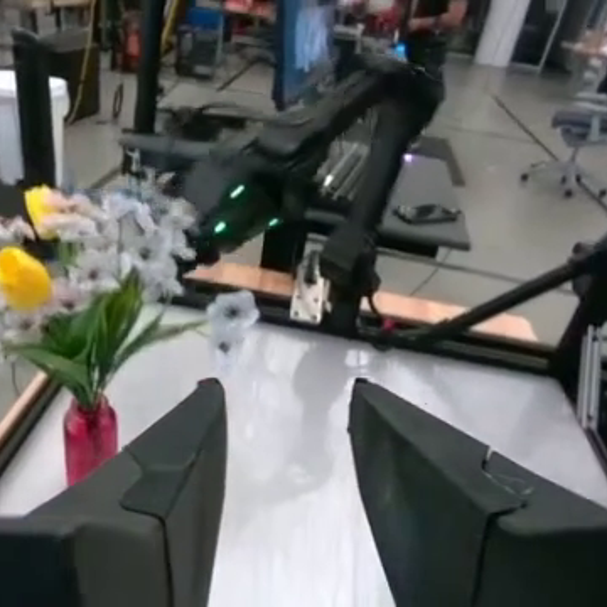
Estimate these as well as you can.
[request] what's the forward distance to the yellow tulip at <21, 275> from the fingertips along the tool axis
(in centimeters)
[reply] approx. 25.4 centimeters
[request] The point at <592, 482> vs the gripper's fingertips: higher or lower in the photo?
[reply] lower
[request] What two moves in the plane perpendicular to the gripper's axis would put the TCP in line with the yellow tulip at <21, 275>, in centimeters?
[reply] left: 15.9 centimeters, down: 4.9 centimeters
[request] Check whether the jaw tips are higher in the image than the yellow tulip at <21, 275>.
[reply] no
